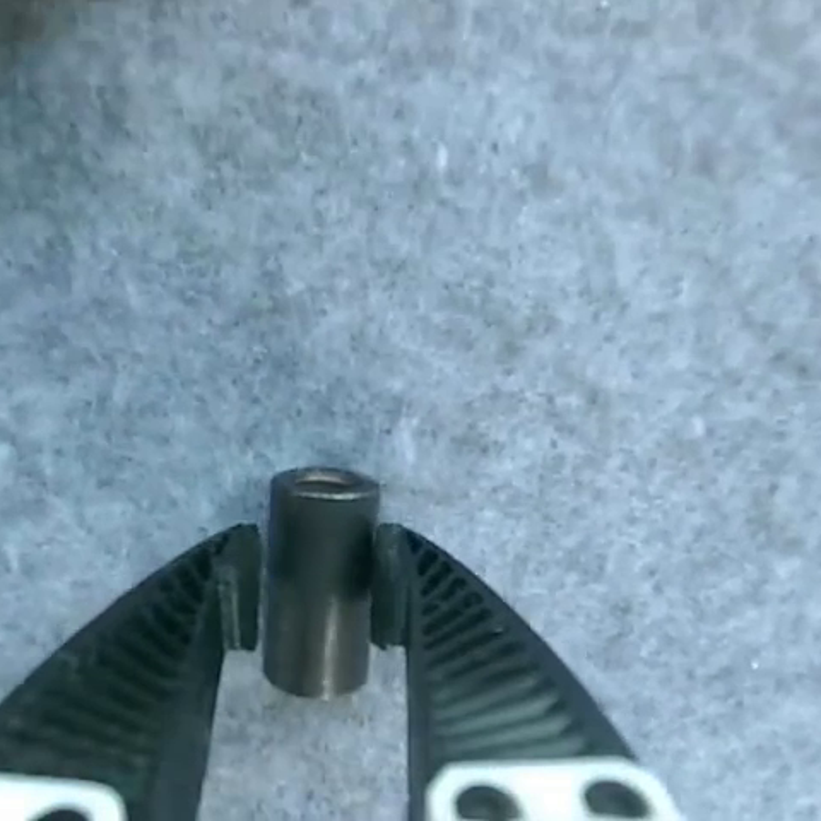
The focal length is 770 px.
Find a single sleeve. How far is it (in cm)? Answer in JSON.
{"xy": [320, 590], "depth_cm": 11.7}
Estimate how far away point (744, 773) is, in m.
0.14
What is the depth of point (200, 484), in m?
0.13
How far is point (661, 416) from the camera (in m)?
0.13
